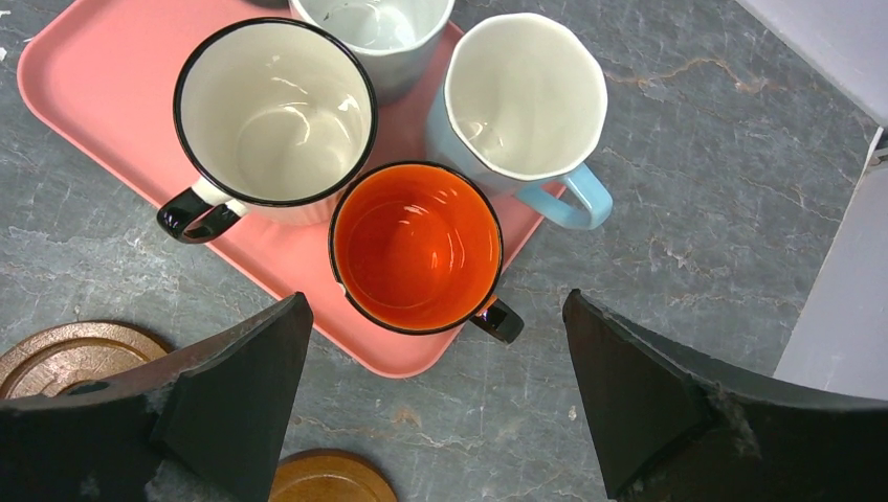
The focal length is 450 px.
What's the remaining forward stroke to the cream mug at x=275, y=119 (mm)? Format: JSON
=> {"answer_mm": 170}
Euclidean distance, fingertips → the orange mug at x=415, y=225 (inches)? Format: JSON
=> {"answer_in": 6.5}
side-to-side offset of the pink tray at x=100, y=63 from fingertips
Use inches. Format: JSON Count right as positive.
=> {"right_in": -8.2}
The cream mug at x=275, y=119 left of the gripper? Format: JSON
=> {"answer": true}
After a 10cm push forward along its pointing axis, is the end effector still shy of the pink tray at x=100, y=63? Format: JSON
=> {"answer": true}
